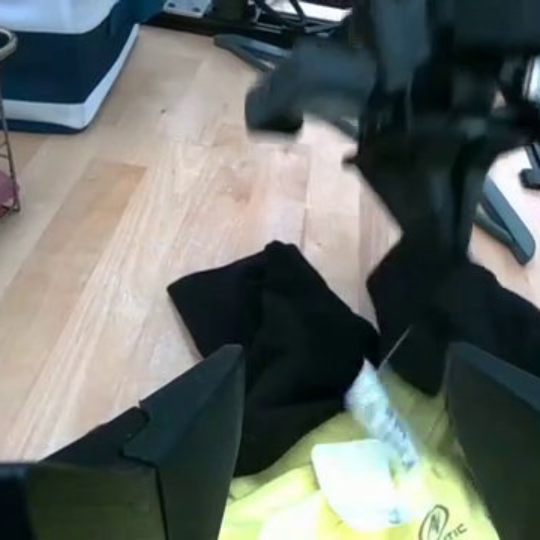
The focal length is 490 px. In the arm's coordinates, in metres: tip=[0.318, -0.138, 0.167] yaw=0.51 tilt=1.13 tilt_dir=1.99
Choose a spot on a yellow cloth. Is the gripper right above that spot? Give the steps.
Yellow cloth: pixel (278, 509)
Going straight down, the gripper lands at: (273, 511)
Error right in the picture ≈ 0.002 m
Error up in the picture ≈ 0.002 m
Picture right, in the arm's axes = (cos(yaw), sin(yaw)) = (cos(0.51), sin(0.51)) = (0.873, 0.488)
Picture up, in the arm's axes = (-sin(yaw), cos(yaw)) = (-0.488, 0.873)
Move = error right × picture right + error up × picture up = 0.002 × (0.873, 0.488) + 0.002 × (-0.488, 0.873) = (0.001, 0.003) m
Target = tip + move = (0.318, -0.138) + (0.001, 0.003) = (0.319, -0.135) m
Distance to move = √(0.001² + 0.003²) = 0.003 m
Lined up (within 0.02 m)? 0.003 < 0.02, so yes
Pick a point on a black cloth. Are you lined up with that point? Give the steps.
Black cloth: pixel (260, 302)
Going straight down, the gripper lands at: (273, 511)
Error right in the picture ≈ -0.009 m
Error up in the picture ≈ 0.115 m
Picture right, in the arm's axes = (cos(yaw), sin(yaw)) = (cos(0.51), sin(0.51)) = (0.873, 0.488)
Picture up, in the arm's axes = (-sin(yaw), cos(yaw)) = (-0.488, 0.873)
Move = error right × picture right + error up × picture up = -0.009 × (0.873, 0.488) + 0.115 × (-0.488, 0.873) = (-0.064, 0.096) m
Target = tip + move = (0.318, -0.138) + (-0.064, 0.096) = (0.254, -0.042) m
Distance to move = √((-0.064)² + 0.096²) = 0.115 m
Lined up (within 0.02 m)? 0.115 ≥ 0.02, so no
